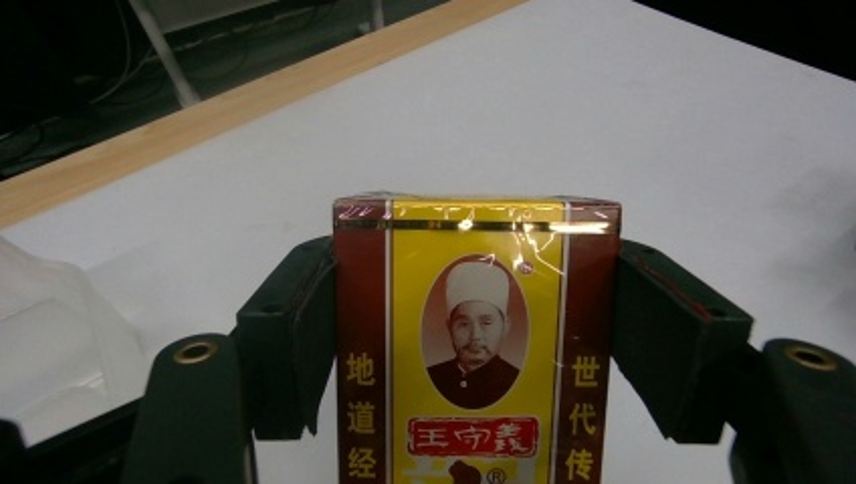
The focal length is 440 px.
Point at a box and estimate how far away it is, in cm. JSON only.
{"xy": [473, 277], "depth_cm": 8.4}
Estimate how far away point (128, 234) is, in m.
0.28
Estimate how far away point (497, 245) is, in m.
0.08
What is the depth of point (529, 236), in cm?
8.3
